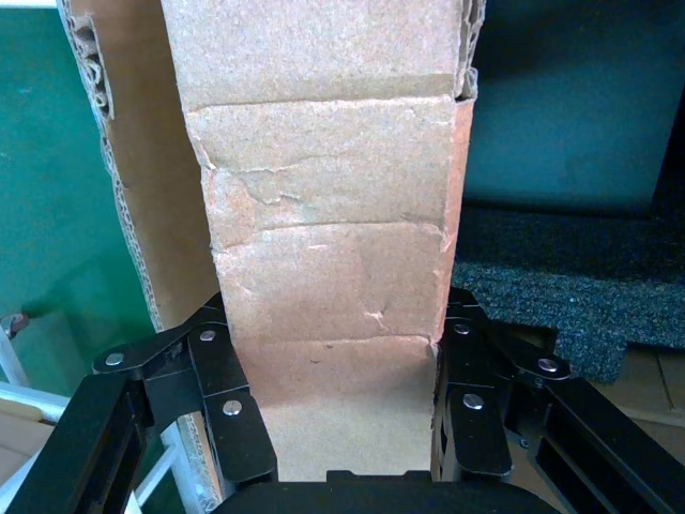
measured depth of the surface at <257, 463>: 82 millimeters
the small cardboard box at pixel <333, 245> depth: 107 millimeters
more distant: the surface at <397, 424> or the surface at <57, 482>: the surface at <397, 424>
foreground pick, the surface at <385, 30> vs the surface at <426, 432>: the surface at <385, 30>
